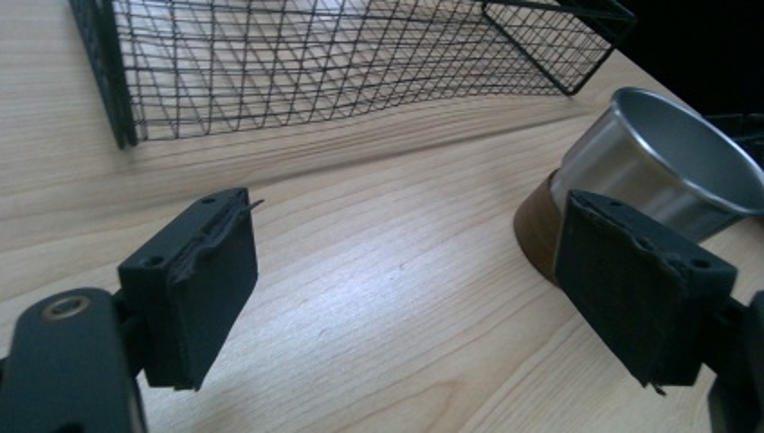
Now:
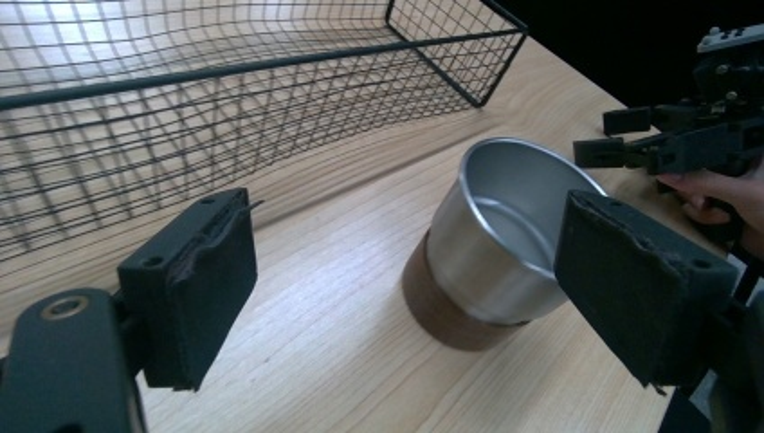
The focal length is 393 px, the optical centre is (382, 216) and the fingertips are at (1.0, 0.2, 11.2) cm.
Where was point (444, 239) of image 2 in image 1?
[590, 169]
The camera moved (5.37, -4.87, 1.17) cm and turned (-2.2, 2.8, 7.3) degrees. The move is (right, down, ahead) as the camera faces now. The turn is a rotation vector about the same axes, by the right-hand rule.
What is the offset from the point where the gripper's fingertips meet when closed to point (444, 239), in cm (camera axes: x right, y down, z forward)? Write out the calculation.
In image 1: (590, 169)
Lens distortion: small
Corrected for the turn = (590, 169) rotated by (2.2, -2.8, -7.3) degrees = (559, 130)
Parallax in x = 559 - 444 = 115 px
Pixels from centre = 559 - 382 = 177 px
Depth = (focal length * move right - pixels from centre * move ahead) / parallax = (393 * 5.37 - 177 * 1.17) / 115 = (2110.41 - 207.09) / 115 = 1903.32 / 115 = 16.6 cm
Right of the camera = (x - centre x) * depth / focal length = (444 - 382) * 16.6 / 393 = 2.6 cm
Down from the camera = (y - centre y) * depth / focal length = (239 - 216) * 16.6 / 393 = 1.0 cm
Offset = (right, down, depth) - fingertips = (2.6, 1.0, 16.6) - (1.0, 0.2, 11.2) = (1.6, 0.8, 5.4) cm
Between the fingers? no
